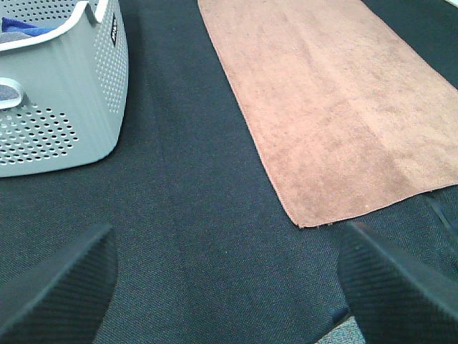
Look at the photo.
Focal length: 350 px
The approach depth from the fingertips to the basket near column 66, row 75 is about 25 centimeters.
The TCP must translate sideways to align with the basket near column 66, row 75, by 15 centimeters to the left.
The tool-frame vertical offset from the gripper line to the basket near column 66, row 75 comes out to 2 centimeters up.
